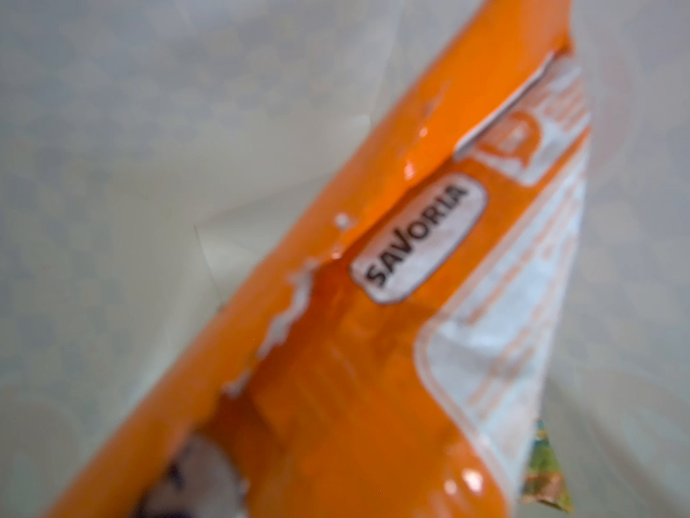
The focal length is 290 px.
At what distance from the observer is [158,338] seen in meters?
0.241

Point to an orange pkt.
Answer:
(338, 358)

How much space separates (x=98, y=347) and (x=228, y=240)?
13.3 centimetres

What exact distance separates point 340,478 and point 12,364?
324mm

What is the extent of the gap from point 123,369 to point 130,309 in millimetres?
46

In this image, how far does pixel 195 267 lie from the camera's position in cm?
24.6

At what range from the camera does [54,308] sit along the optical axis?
0.239m

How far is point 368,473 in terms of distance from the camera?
64mm

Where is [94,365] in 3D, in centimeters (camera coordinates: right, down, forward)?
(-20.6, 8.2, 23.7)

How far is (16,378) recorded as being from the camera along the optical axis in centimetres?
23.4

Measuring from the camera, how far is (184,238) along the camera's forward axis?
24.7cm

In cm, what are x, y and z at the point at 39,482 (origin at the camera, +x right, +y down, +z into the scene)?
(-24.5, 16.7, 23.0)

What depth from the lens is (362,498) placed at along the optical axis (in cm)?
6.0

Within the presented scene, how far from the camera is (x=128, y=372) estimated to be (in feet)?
0.782
